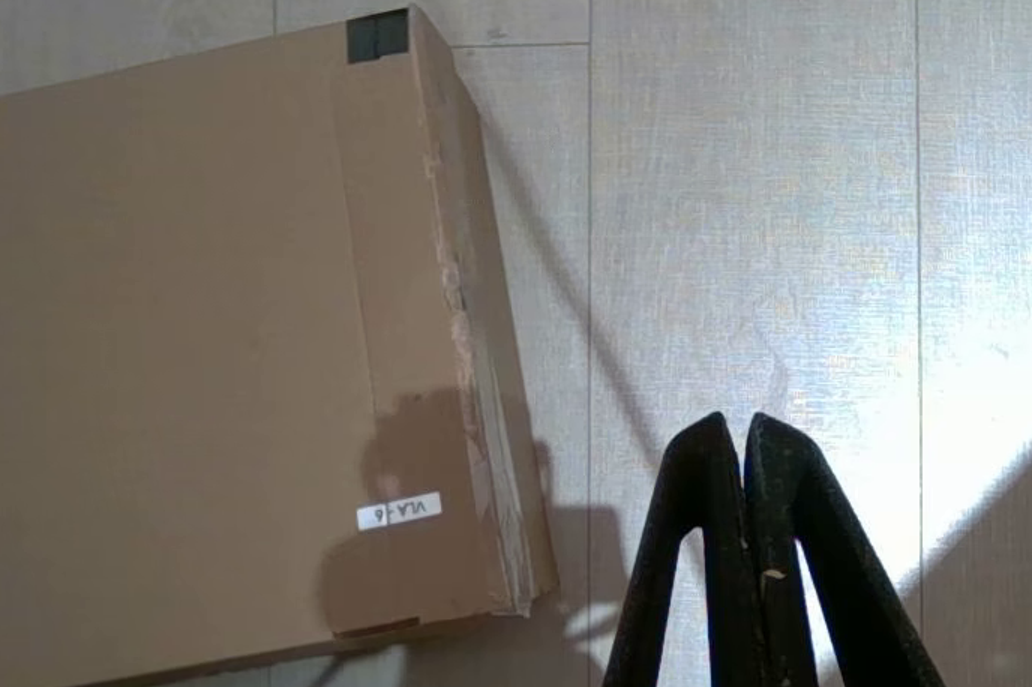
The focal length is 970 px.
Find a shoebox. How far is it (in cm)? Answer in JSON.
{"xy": [131, 371], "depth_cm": 46.2}
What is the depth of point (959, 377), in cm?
56.9
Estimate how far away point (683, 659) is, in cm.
57.5
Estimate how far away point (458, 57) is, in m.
0.60
